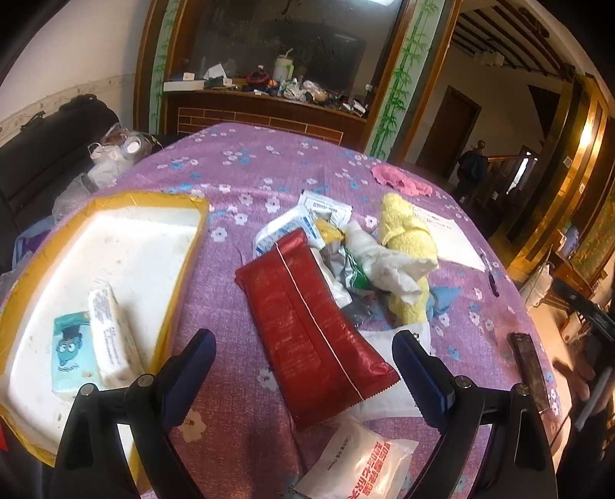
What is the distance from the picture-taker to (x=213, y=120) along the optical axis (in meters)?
1.087

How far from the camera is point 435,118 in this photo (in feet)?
10.697

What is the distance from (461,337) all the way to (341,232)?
8.78 inches

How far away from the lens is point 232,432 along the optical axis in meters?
0.136

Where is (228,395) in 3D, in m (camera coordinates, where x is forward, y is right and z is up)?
(0.157, -0.058, -0.101)

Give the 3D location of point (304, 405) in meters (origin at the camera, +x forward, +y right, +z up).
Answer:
(0.153, 0.001, -0.104)

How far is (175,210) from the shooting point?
260mm

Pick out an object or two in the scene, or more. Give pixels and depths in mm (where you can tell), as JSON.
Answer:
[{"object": "tray", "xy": [185, 269], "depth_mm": 175}, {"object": "teal tissue pack", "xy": [71, 353]}, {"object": "white tissue pack", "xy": [110, 334], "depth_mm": 104}, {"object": "blue cloth", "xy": [446, 299], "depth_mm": 260}, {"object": "yellow towel", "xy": [408, 246], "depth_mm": 216}, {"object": "pink cloth", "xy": [400, 180], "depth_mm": 569}]

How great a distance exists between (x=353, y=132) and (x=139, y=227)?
1.225 meters

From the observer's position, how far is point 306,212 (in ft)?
0.938

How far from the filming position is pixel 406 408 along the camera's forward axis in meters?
0.145

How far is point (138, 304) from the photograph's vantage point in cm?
18.3

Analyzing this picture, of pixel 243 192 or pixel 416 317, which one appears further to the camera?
pixel 243 192

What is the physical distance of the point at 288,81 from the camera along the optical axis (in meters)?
1.008

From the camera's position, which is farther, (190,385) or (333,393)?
(333,393)

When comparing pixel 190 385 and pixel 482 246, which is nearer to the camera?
pixel 190 385

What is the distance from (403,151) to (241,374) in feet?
4.782

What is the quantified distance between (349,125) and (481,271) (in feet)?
3.497
